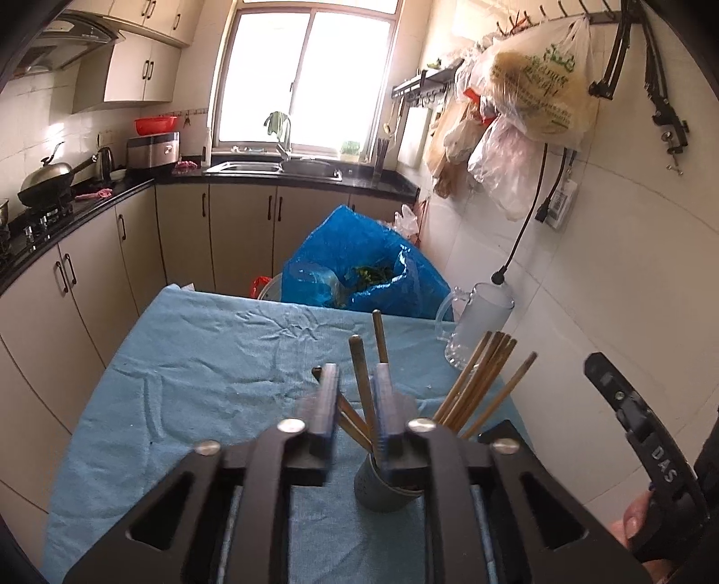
<question>Can you see whether the spot at pixel <366, 191> or the blue-clothed desk near <189, 360> is farther from the camera?</question>
<answer>The spot at pixel <366, 191>.</answer>
<question>Which of the spot at pixel <282, 188> and the spot at pixel <223, 284> is at the front, depth-wise?</question>
<answer>The spot at pixel <282, 188>.</answer>
<question>Does the camera see the spot at pixel <329, 209> from a shorter distance than the spot at pixel <524, 147>?</question>
<answer>No.</answer>
<question>Which object, the spot at pixel <486, 94> or the spot at pixel <138, 357>, has more distance to the camera?</question>
<answer>The spot at pixel <486, 94>.</answer>
